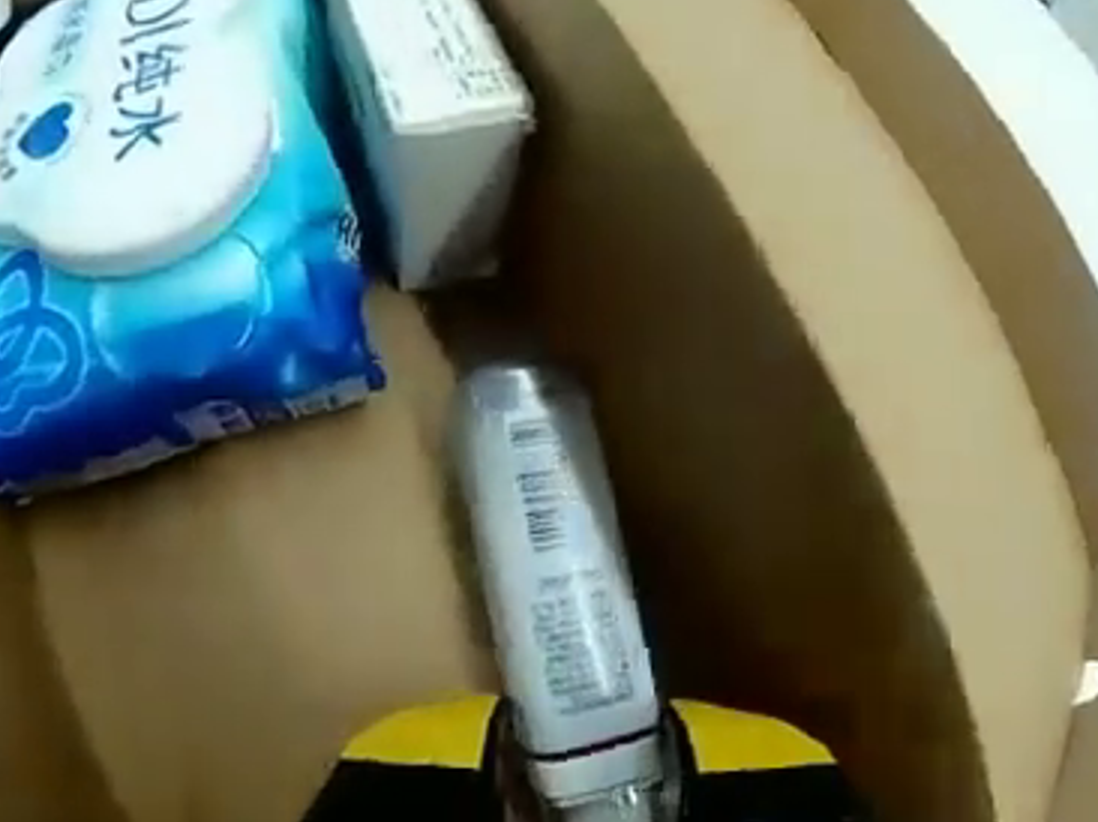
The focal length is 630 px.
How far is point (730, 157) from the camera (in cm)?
8.4
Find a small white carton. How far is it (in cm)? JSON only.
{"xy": [415, 64], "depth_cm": 10.4}
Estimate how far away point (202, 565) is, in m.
0.124
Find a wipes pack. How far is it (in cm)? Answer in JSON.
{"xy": [145, 196], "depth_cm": 8.7}
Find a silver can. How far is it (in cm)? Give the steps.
Location: (547, 559)
Opposite edges: (492, 639), (638, 603)
Span in pixels = sqrt((638 - 492)^2 + (639 - 603)^2) = 150 px
Actual span ≈ 2.5 cm
Depth = focal length * actual span / span in pixels = 630 * 2.5 / 150 = 10.5 cm
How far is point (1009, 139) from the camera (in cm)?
15.3
